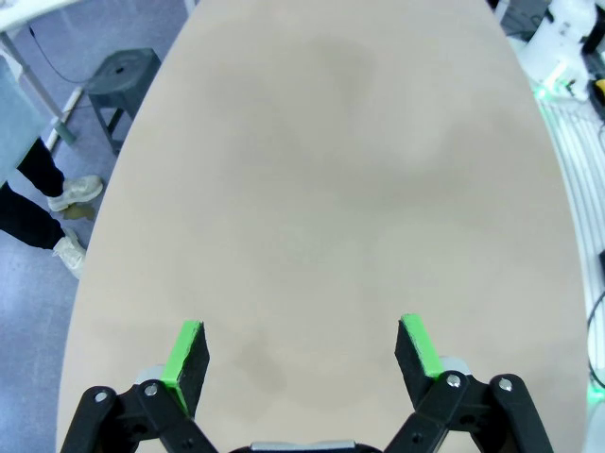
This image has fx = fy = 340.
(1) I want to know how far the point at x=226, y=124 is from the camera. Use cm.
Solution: Roughly 40.4 cm.
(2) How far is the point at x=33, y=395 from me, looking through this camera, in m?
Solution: Somewhere near 1.025 m.
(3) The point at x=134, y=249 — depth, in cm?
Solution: About 34.2 cm from the camera.
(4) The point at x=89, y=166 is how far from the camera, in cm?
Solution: The point at x=89, y=166 sits about 144.6 cm away.
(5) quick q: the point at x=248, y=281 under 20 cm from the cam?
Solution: no
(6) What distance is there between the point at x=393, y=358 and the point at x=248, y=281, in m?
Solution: It's about 0.157 m.
